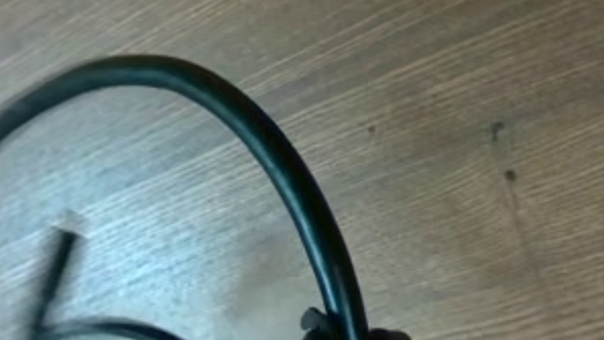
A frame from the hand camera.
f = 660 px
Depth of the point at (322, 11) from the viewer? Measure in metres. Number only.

0.293

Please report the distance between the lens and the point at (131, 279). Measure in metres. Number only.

0.338

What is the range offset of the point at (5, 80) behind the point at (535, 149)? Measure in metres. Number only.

0.099

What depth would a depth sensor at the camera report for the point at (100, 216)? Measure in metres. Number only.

0.343

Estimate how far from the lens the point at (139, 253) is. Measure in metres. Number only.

0.336

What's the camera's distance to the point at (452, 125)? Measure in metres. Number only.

0.274

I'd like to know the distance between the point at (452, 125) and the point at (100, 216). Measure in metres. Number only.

0.183

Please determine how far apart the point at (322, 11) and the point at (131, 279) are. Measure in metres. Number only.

0.162

